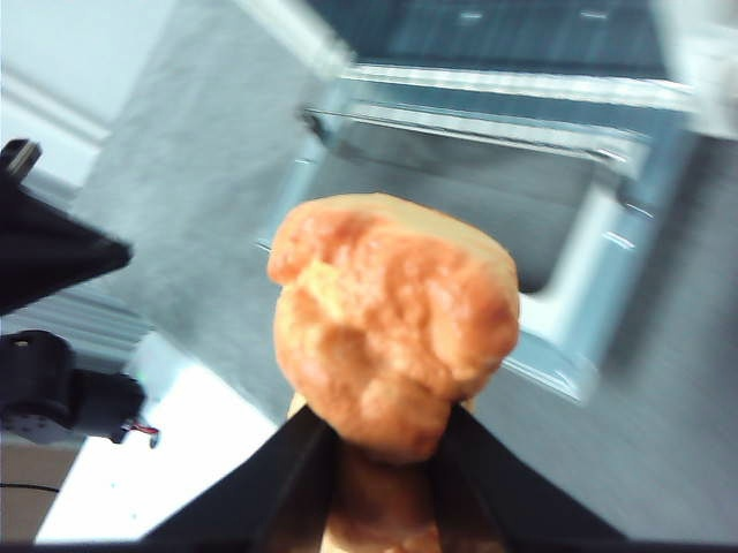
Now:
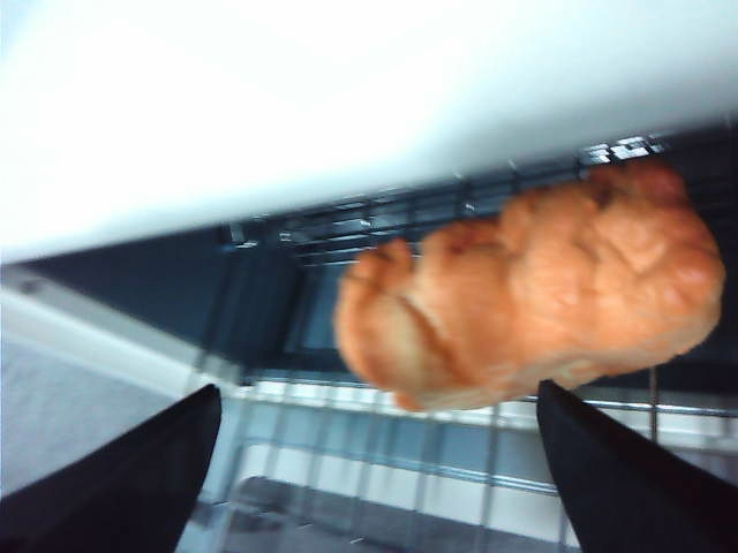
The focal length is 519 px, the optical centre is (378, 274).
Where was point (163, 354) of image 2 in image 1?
[312, 28]
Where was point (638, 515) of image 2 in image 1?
on the gripper
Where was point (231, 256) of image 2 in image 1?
out of view
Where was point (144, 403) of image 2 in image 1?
[276, 92]
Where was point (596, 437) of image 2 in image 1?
on the gripper
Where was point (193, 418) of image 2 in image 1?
on the gripper
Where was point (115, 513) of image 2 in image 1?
on the gripper
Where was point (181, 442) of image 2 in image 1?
on the gripper
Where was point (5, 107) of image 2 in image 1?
out of view
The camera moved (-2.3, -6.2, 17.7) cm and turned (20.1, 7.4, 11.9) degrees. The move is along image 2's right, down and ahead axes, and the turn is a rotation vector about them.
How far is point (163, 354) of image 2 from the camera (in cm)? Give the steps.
Same point in image 1: (312, 28)
Lens distortion: small
With the camera's turn undone = (312, 28) rotated by (-20.1, -7.4, -11.9) degrees = (223, 245)
Parallax in y = 245 - 354 = -109 px
Pixels from centre = 245 - 274 = -29 px
Depth = (focal length * move down - pixels from centre * move ahead) / parallax = (519 * (-6.2) - (-29) * 17.7) / (-109) = (-3217.8 - (-513.3)) / (-109) = -2704.5 / (-109) = 24.8 cm
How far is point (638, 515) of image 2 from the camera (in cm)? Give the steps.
Same point in image 1: it moves with the camera, so can't triangulate
Depth ≈ 8.3 cm
